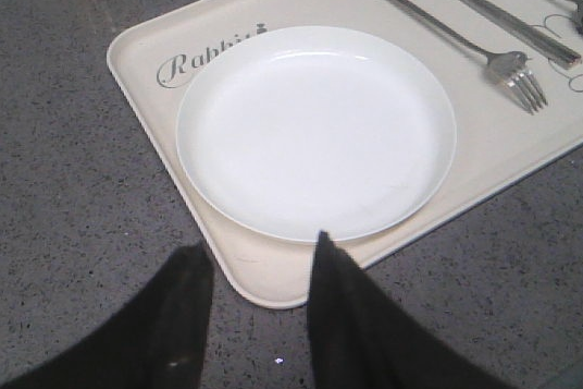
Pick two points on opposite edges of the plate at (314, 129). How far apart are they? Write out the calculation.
Physical size ≈ 18.3 cm
Edges: (176, 134), (455, 134)
Size in pixels = 455 - 176 = 279 px
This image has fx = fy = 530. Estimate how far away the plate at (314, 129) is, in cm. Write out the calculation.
Distance from the camera = focal length * physical size / size in pixels = 530 * 18.3 / 279 = 34.8 cm
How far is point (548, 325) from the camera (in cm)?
28.6
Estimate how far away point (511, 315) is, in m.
0.29
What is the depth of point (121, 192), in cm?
35.6
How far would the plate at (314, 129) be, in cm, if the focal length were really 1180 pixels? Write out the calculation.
Distance from the camera = focal length * physical size / size in pixels = 1180 * 18.3 / 279 = 77.4 cm
